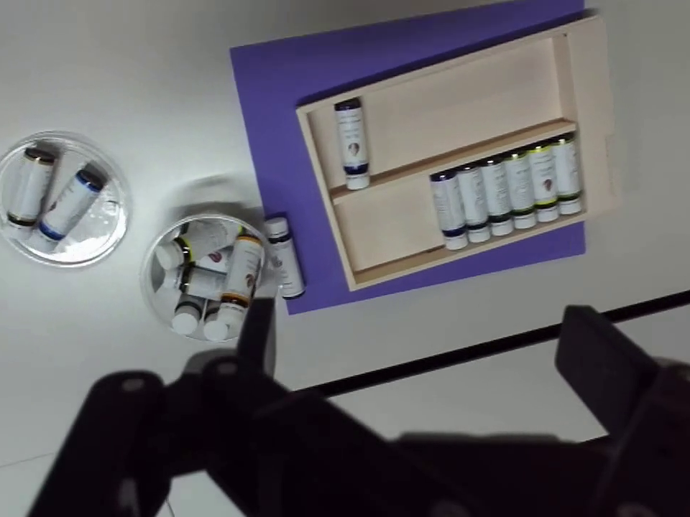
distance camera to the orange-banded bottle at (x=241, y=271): 441 millimetres
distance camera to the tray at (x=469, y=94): 501 millimetres
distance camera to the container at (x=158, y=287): 450 millimetres
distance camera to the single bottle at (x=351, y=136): 469 millimetres
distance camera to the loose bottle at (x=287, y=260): 497 millimetres
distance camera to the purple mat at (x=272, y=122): 476 millimetres
